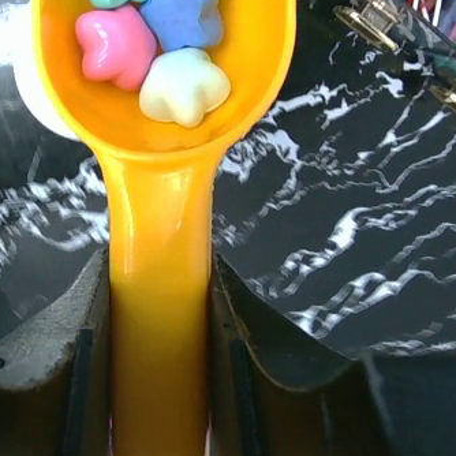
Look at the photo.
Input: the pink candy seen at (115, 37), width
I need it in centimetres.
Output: Approximately 1.6 centimetres.
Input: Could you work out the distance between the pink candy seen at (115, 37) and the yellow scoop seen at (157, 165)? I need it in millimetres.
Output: My estimate is 28 millimetres.
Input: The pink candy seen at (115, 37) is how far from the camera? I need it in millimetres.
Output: Close to 110 millimetres.
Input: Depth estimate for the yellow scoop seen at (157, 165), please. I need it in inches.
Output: Approximately 4.1 inches.
